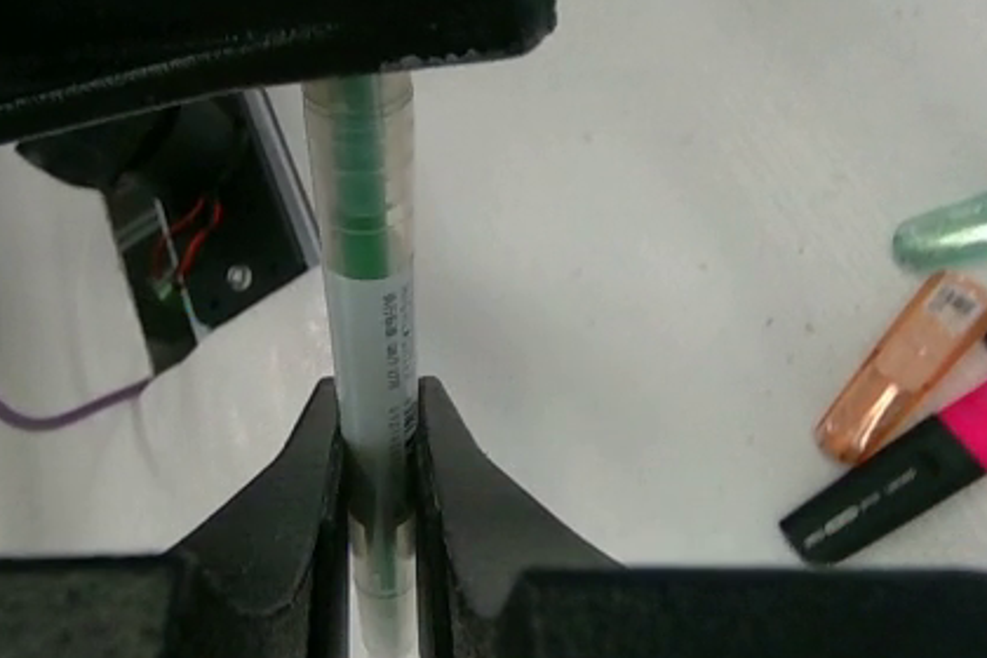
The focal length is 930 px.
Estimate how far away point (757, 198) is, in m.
0.40
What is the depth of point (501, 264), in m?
0.45
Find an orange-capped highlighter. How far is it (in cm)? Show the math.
Pixel: (950, 313)
Edge pixels: (837, 458), (975, 282)
Size in pixels = √((975 − 837)² + (458 − 282)²) = 224 px
Actual size ≈ 8.4 cm
Depth = focal length × actual size / size in pixels = 930 × 8.4 / 224 = 34.9 cm
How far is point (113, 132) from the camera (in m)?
0.43
